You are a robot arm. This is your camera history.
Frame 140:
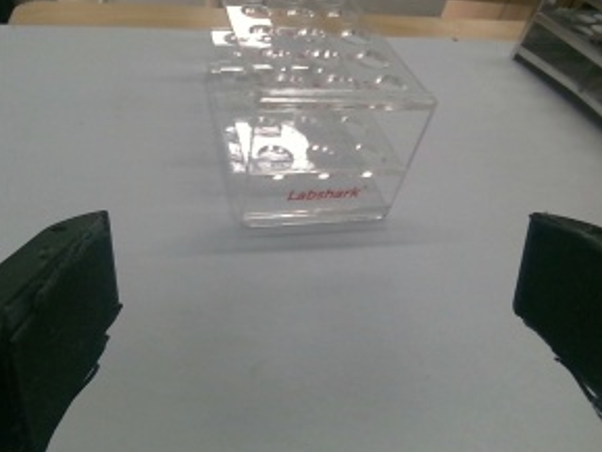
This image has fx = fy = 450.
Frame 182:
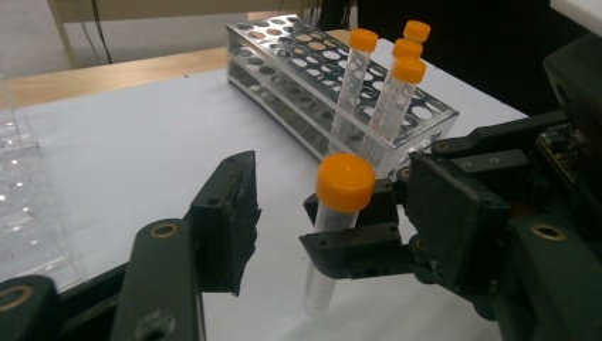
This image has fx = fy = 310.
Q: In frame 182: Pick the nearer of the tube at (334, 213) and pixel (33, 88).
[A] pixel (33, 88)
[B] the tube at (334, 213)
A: B
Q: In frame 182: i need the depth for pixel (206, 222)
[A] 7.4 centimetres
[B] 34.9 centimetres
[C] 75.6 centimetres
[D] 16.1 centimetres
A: A
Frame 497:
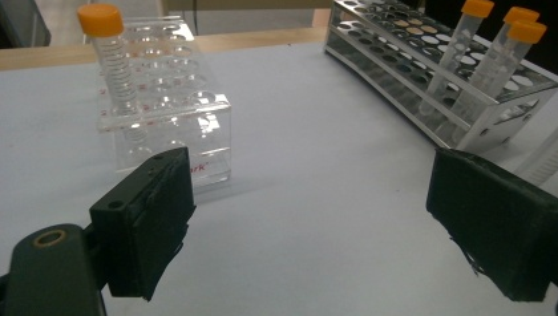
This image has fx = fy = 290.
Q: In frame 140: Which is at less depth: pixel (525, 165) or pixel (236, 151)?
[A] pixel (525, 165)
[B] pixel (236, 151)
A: B
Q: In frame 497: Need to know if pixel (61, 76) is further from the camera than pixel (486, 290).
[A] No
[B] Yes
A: B
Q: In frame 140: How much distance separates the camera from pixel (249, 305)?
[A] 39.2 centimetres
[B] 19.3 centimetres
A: B
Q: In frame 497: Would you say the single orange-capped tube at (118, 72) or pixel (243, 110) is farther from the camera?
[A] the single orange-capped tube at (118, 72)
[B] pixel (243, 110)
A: B
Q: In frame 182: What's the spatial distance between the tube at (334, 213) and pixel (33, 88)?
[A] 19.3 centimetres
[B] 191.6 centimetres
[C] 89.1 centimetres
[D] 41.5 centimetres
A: D
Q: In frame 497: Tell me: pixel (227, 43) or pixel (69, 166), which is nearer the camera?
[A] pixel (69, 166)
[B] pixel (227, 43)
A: A
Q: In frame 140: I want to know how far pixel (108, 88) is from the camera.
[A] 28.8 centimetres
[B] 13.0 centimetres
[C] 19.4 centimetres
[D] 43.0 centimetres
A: A
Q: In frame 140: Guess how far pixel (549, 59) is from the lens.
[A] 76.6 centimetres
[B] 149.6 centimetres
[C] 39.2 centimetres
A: C
